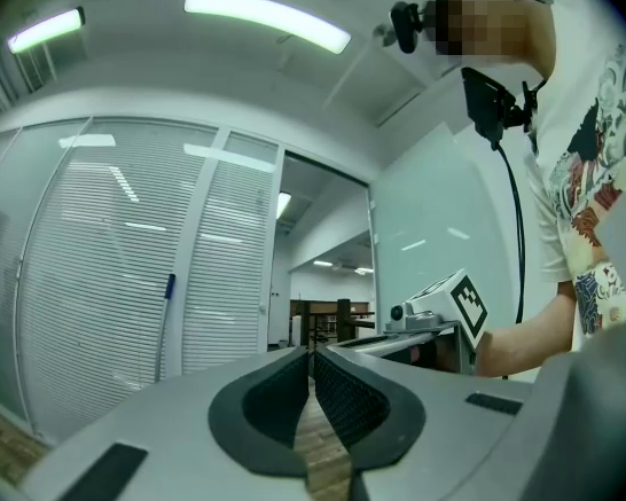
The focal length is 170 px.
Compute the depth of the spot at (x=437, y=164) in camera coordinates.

Looks like 43.2 inches.

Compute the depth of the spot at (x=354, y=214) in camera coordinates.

Looks like 103.4 inches.

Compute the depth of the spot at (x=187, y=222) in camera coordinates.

Looks like 34.2 inches.

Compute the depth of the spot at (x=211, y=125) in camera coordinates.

Looks like 42.5 inches.

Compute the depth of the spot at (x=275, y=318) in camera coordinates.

Looks like 163.9 inches.

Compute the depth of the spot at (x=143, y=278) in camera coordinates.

Looks like 27.2 inches.

